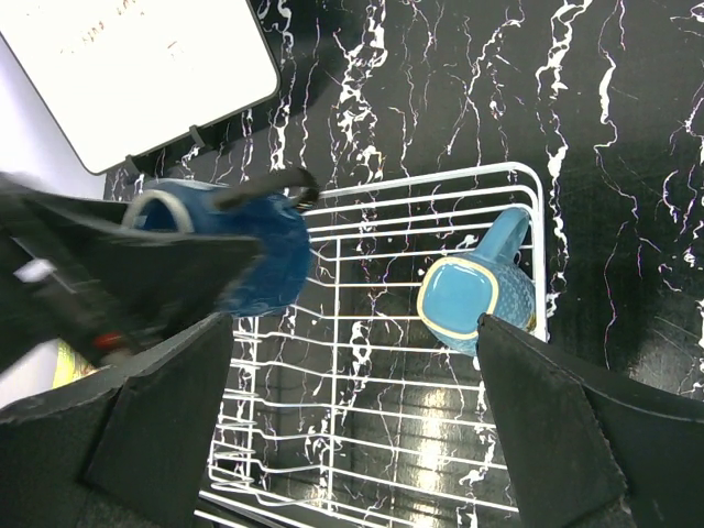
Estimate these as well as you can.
Q: moving the gripper right: does that increase its distance from the dark blue cup located at (253, 208)?
A: No
B: Yes
A: B
Q: Would moving the light teal-blue cup located at (468, 285) left or right bring it to the horizontal centre of the image?
A: right
B: left
A: B
